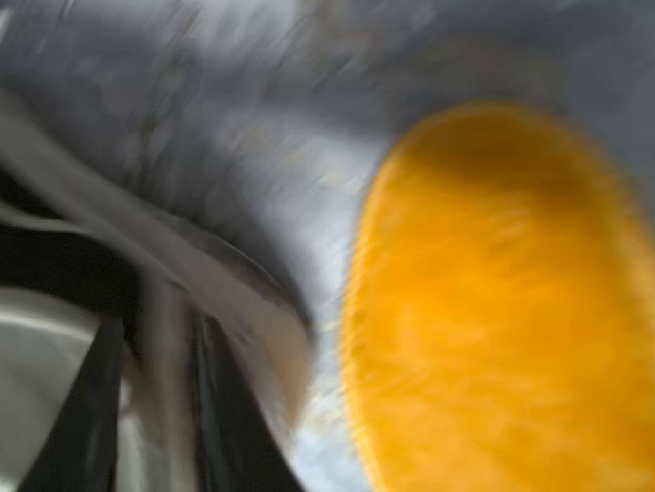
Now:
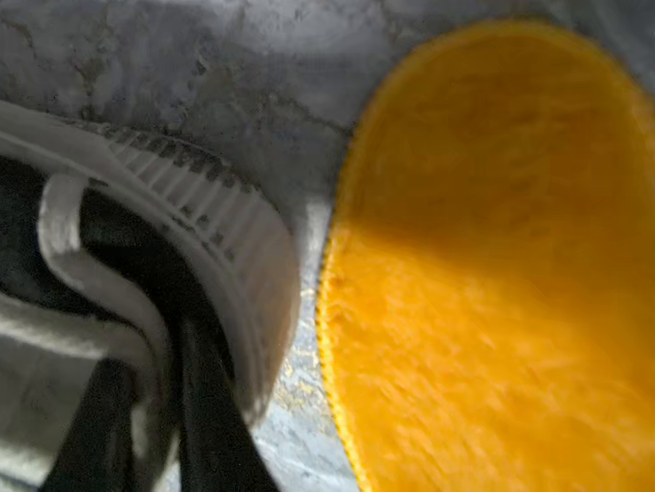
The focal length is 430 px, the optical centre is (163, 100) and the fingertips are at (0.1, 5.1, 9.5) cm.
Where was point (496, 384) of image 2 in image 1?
[498, 417]
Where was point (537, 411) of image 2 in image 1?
[536, 444]
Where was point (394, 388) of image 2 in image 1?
[409, 416]
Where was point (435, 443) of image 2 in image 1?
[448, 468]
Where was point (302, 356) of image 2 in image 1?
[330, 382]
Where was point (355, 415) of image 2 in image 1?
[377, 437]
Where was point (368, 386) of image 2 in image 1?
[387, 412]
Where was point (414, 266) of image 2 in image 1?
[423, 307]
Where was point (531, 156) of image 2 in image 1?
[518, 217]
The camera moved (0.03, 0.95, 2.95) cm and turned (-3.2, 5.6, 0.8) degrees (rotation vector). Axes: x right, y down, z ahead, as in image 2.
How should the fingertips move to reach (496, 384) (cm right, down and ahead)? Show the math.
Same point in image 1: (498, 417)
Lens distortion: small
Without the rotation = (498, 417) rotated by (3.2, -5.6, -0.8) degrees = (428, 359)
Parallax in x = 428 − 496 = -68 px
Pixels from centre = 428 − 163 = 265 px
Depth = (focal length × move right − pixels from centre × move ahead) / parallax = (430 × 0.03 − 265 × 2.95) / (-68) = (12.9 − 781.75) / (-68) = -768.85 / (-68) = 11.3 cm
Right of the camera ≈ 8.8 cm
Down from the camera ≈ 7.0 cm
Offset = (right, down, depth) − fingertips = (8.8, 7.0, 11.3) − (0.1, 5.1, 9.5) = (8.7, 1.9, 1.8) cm
Between the fingers? no
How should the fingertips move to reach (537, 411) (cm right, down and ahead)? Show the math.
Same point in image 1: (536, 444)
Lens distortion: small
Without the rotation = (536, 444) rotated by (3.2, -5.6, -0.8) degrees = (459, 379)
Parallax in x = 459 − 537 = -78 px
Pixels from centre = 459 − 163 = 296 px
Depth = (focal length × move right − pixels from centre × move ahead) / parallax = (430 × 0.03 − 296 × 2.95) / (-78) = (12.9 − 873.2) / (-78) = -860.3 / (-78) = 11.0 cm
Right of the camera ≈ 9.6 cm
Down from the camera ≈ 7.5 cm
Offset = (right, down, depth) − fingertips = (9.6, 7.5, 11.0) − (0.1, 5.1, 9.5) = (9.5, 2.4, 1.5) cm
Between the fingers? no
